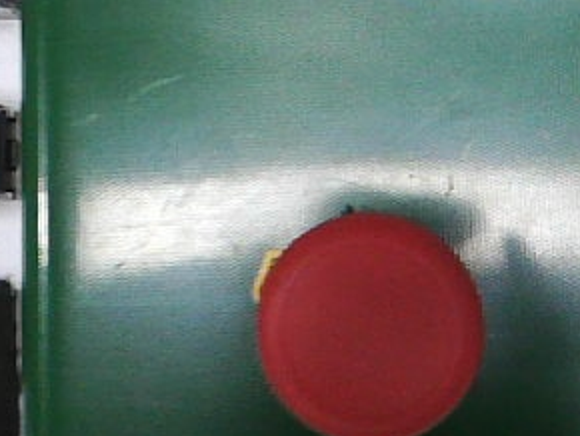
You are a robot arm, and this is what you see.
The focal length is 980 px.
* **3D dist the spot at [119, 259] to the spot at [247, 423]:** 0.050 metres
* **the spot at [455, 391] camera range:** 0.171 metres
* **estimated depth of the spot at [119, 259]:** 0.243 metres
* **dist the spot at [455, 391] to the spot at [161, 403]:** 0.092 metres
* **the spot at [463, 173] depth estimate:** 0.233 metres
